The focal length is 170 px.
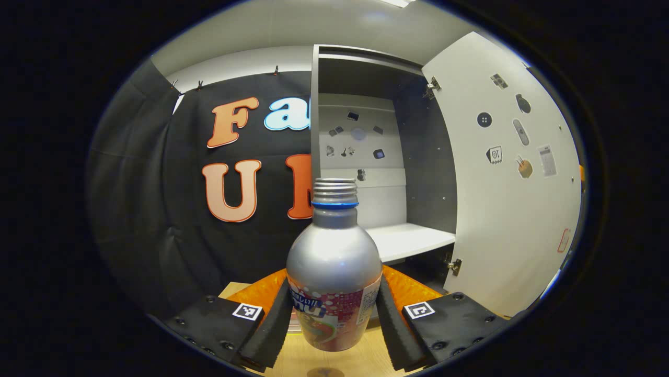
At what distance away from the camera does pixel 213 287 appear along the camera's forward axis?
0.61m

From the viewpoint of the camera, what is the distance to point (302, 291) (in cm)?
8.4

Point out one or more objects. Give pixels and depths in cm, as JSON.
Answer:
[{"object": "cabinet", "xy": [376, 157], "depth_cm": 60.3}]

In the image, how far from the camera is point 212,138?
628 mm

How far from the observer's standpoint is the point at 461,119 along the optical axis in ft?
0.96

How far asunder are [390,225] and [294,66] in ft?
4.08

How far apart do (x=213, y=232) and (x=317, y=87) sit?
802 millimetres

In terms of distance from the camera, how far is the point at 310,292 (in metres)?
0.08

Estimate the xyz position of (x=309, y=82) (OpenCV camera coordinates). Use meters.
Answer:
(-0.147, -0.716, 0.792)

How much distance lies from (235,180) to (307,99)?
1.912ft

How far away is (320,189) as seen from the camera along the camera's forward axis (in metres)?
0.10

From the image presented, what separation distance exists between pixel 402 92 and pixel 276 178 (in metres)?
0.68

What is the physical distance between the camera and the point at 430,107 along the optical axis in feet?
1.35

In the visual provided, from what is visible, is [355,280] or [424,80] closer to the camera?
[355,280]

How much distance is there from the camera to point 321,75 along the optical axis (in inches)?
17.50

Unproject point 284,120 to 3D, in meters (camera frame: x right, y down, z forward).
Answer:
(-0.234, -0.373, 0.704)

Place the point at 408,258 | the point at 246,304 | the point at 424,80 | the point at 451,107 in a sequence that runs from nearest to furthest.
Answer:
1. the point at 246,304
2. the point at 451,107
3. the point at 424,80
4. the point at 408,258
